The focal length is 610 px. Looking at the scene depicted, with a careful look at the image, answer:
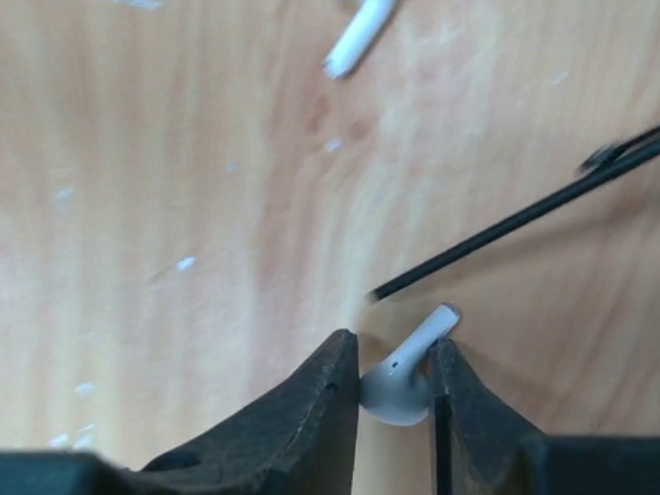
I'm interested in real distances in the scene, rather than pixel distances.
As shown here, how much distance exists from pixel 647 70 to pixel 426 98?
51 millimetres

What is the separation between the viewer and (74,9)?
0.174 m

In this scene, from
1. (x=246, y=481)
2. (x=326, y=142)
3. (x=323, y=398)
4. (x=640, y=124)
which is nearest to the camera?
(x=246, y=481)

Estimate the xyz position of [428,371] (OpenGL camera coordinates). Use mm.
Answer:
(24, -29, -142)

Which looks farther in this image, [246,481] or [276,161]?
[276,161]

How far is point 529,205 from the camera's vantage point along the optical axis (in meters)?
0.140

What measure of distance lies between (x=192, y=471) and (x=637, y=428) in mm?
110

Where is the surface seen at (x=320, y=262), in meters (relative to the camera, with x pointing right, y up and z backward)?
(-0.002, -0.004, -0.157)

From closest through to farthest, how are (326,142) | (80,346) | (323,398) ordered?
(323,398)
(326,142)
(80,346)

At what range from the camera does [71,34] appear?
0.175 metres

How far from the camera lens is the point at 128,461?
7.00 inches

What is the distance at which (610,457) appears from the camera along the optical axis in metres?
0.031

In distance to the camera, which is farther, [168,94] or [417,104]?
[168,94]

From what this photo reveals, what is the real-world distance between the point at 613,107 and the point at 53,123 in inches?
5.74

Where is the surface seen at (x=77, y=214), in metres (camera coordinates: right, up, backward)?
(-0.067, 0.009, -0.178)

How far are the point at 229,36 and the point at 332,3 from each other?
0.028m

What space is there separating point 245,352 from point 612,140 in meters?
0.106

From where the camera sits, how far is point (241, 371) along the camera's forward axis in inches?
6.52

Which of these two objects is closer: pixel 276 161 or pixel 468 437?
pixel 468 437

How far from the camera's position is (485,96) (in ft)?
0.467

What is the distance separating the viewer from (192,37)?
0.540 feet

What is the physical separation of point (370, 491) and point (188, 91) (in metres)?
0.114

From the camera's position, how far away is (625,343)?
0.135 metres
